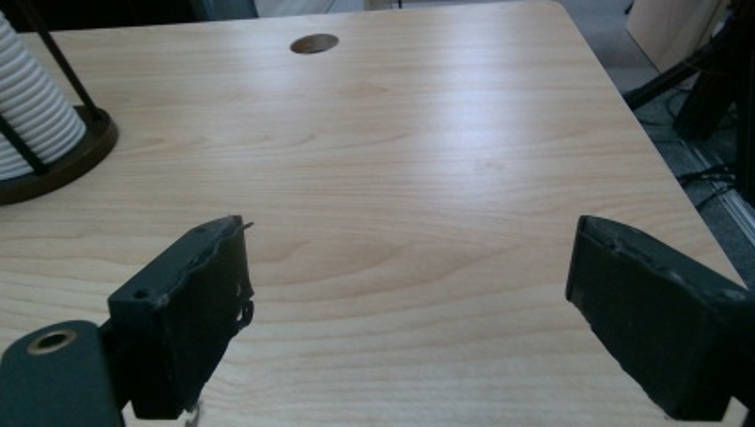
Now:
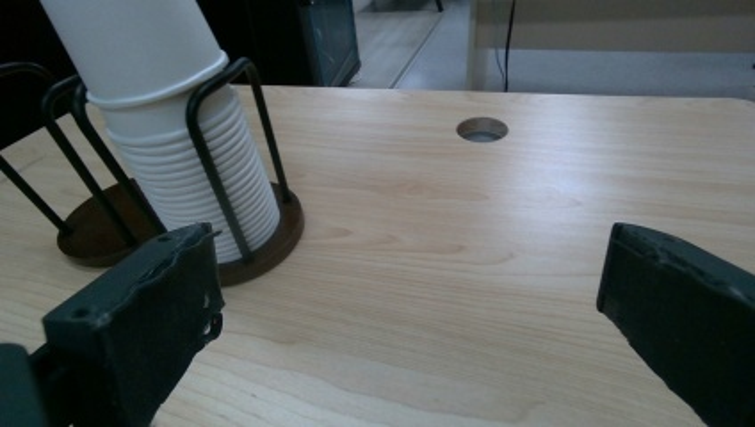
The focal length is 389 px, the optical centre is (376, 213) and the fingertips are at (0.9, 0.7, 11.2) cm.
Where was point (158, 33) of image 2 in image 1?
out of view
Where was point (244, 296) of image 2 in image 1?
[40, 206]
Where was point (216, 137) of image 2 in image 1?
out of view
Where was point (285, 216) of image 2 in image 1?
[92, 131]
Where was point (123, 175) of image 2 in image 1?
out of view
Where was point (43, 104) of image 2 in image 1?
out of view
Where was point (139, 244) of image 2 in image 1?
out of view
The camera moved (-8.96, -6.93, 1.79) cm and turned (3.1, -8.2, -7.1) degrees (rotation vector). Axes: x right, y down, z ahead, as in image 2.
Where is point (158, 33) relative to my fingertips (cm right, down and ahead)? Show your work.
In image 1: out of view, so can't triangulate
Depth by eye: about 18.0 cm
Right of the camera = (x - centre x) * depth / focal length = (158 - 376) * 18.0 / 389 = -10.1 cm
Down from the camera = (y - centre y) * depth / focal length = (33 - 213) * 18.0 / 389 = -8.3 cm
From the fingertips = (right, down, depth) - fingertips = (-10.1, -8.3, 18.0) - (0.9, 0.7, 11.2) = (-11.0, -9.0, 6.8) cm
Between the fingers? no
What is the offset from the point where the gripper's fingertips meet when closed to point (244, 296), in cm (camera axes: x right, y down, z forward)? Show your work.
In image 1: (40, 206)
Lens distortion: small
With the camera's turn undone = (40, 206) rotated by (-3.1, 8.2, 7.1) degrees = (129, 193)
Disparity in x = 129 - 244 = -115 px
Pixels from centre = 129 - 376 = -247 px
Depth = (focal length * move right - pixels from centre * move ahead) / disparity = (389 * (-8.96) - (-247) * 1.79) / (-115) = (-3485.44 - (-442.13)) / (-115) = -3043.31 / (-115) = 26.5 cm
Right of the camera = (x - centre x) * depth / focal length = (244 - 376) * 26.5 / 389 = -9.0 cm
Down from the camera = (y - centre y) * depth / focal length = (296 - 213) * 26.5 / 389 = 5.7 cm
From the fingertips = (right, down, depth) - fingertips = (-9.0, 5.7, 26.5) - (0.9, 0.7, 11.2) = (-9.9, 5.0, 15.3) cm
Between the fingers? no
